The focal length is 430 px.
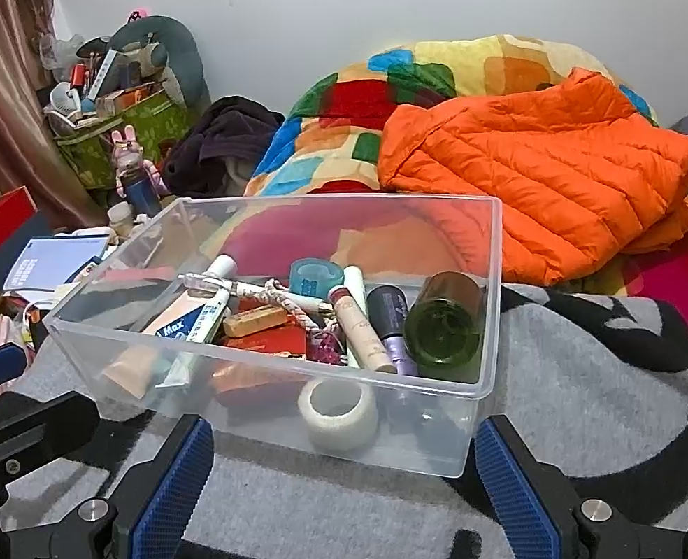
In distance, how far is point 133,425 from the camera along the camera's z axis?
0.798 feet

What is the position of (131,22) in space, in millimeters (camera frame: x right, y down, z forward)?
(-968, -1211, 1570)

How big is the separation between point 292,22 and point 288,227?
1.61 metres

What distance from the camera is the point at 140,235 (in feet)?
0.98

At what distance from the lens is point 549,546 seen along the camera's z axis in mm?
62

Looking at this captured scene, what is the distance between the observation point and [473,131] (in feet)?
1.81

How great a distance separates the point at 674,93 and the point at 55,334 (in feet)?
6.64

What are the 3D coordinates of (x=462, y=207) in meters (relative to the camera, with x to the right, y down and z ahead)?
(0.076, -0.047, 0.270)

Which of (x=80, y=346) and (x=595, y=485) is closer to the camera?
(x=595, y=485)

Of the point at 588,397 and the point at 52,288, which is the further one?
the point at 52,288

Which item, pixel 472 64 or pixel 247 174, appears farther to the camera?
pixel 247 174

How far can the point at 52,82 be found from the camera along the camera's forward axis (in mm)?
1627

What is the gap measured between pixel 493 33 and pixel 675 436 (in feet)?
5.42

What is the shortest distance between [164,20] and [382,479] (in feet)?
6.65

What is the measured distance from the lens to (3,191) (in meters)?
1.38

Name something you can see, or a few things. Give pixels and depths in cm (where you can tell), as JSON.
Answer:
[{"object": "clear plastic bin", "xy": [420, 443]}, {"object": "purple tube", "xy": [387, 317], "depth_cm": 25.1}, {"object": "white tape roll", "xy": [338, 406], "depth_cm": 17.6}, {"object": "green bottle", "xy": [447, 329], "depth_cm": 21.6}, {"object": "teal tape dispenser", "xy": [311, 276], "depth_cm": 30.0}, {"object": "orange jacket", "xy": [544, 169], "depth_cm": 46.7}]

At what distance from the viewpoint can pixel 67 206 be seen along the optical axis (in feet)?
5.29

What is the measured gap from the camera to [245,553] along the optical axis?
0.17 m
